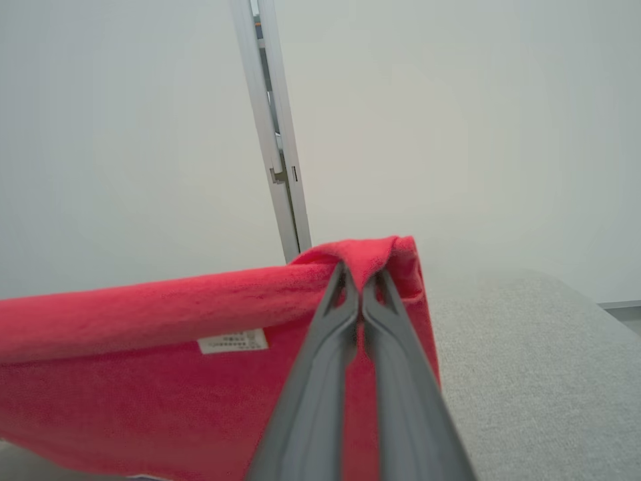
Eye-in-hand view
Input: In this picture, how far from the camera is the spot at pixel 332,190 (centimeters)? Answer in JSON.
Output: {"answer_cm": 76.4}
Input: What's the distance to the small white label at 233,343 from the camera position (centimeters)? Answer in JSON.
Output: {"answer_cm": 13.8}
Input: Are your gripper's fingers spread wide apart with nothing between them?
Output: No, they're pinching something.
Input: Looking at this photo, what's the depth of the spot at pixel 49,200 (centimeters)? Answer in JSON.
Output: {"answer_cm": 82.6}
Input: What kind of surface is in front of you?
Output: It is a light grey, finely speckled surface in front of pale white panels.
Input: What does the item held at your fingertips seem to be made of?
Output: It seems to be made of soft fabric.
